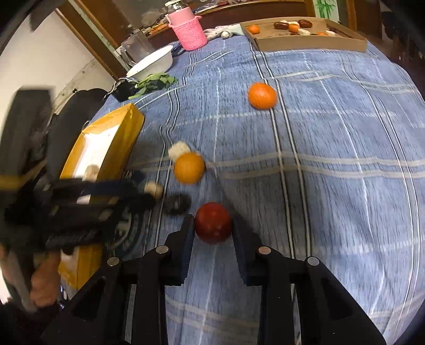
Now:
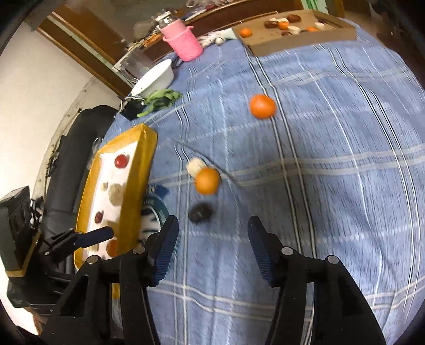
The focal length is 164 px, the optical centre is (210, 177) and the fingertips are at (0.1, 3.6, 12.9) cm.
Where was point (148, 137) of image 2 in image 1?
[134, 118]
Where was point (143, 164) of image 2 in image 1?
[124, 147]
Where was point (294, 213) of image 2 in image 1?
[289, 215]
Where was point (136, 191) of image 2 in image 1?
[112, 174]
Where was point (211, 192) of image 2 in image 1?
[192, 181]
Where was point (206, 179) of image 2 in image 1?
[187, 165]
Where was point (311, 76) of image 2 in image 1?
[318, 75]
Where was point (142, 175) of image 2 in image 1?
[120, 157]
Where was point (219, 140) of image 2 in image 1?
[209, 126]
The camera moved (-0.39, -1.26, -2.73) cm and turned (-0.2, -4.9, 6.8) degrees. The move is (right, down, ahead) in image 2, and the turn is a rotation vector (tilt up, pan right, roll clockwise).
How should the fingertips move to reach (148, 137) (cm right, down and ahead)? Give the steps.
In image 1: (134, 118)
Lens distortion: too large to triangulate
Depth by eye ~ 28.2 cm
Right of the camera ~ -11.5 cm
Down from the camera ~ -7.4 cm
From the fingertips = (right, down, depth) - fingertips = (-11.5, -7.4, 28.2) - (0.1, 3.6, 12.9) = (-11.6, -11.0, 15.3) cm
Between the fingers? no
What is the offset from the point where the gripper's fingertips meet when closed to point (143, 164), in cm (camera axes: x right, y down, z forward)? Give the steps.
In image 1: (124, 147)
Lens distortion: too large to triangulate
Depth by eye ~ 26.3 cm
Right of the camera ~ -11.5 cm
Down from the camera ~ -2.1 cm
From the fingertips = (right, down, depth) - fingertips = (-11.5, -2.1, 26.3) - (0.1, 3.6, 12.9) = (-11.6, -5.7, 13.4) cm
Between the fingers? no
